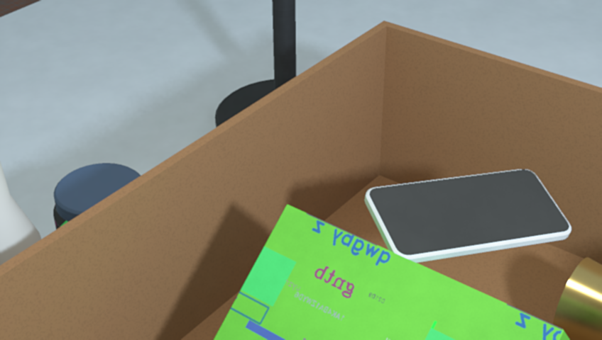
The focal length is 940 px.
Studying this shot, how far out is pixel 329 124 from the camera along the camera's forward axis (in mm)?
841

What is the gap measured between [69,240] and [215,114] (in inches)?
17.40

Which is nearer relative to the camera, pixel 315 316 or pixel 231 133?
pixel 315 316

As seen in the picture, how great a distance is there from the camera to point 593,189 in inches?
31.81

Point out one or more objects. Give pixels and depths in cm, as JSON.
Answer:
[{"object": "phone", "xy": [466, 214], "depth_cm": 68.2}]

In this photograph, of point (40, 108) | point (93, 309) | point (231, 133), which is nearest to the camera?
point (93, 309)

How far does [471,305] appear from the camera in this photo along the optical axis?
0.583 meters

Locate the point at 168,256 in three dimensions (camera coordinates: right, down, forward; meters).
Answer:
(-0.100, 0.065, 0.714)

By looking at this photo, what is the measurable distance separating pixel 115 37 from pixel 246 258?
1.722 feet

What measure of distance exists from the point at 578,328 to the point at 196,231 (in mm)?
304

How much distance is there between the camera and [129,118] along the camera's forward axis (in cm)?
105.9

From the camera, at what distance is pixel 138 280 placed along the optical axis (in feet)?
2.276

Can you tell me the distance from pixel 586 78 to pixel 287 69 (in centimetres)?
38.0

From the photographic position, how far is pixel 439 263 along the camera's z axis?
84.4cm

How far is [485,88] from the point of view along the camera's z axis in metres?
0.829

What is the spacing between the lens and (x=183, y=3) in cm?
131.3

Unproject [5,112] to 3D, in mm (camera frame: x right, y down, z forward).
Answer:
(-337, -66, 1072)

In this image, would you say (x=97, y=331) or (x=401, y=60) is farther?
(x=401, y=60)
